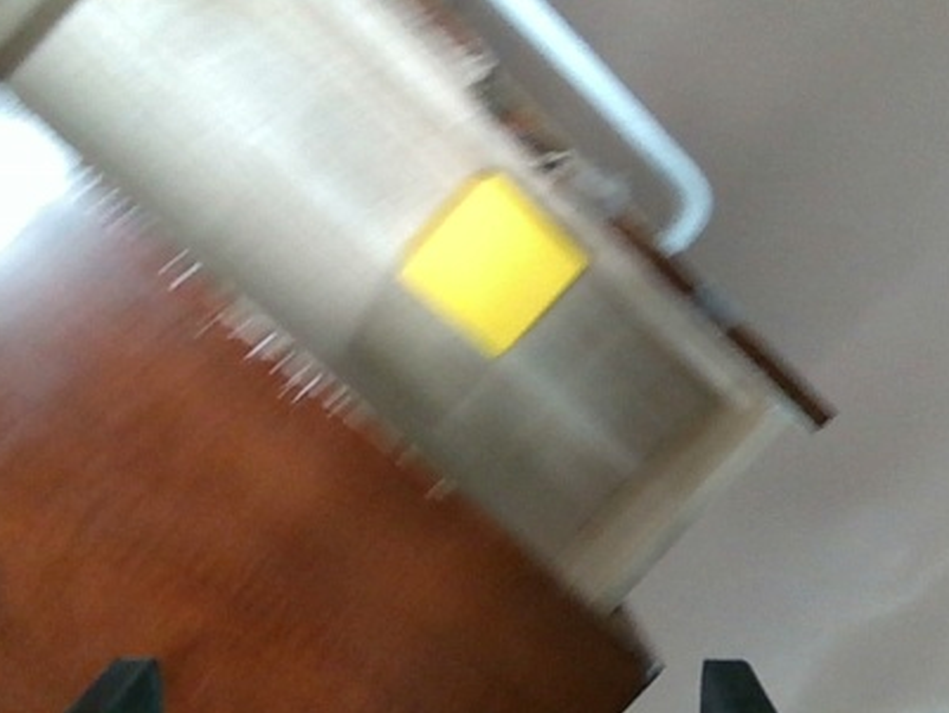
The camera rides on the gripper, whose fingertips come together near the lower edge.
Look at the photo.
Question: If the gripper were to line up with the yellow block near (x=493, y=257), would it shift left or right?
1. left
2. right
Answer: 2

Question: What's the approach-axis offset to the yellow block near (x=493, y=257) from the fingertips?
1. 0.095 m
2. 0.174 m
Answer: 2

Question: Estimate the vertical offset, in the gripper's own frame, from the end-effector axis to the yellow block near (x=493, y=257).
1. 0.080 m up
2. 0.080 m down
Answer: 1

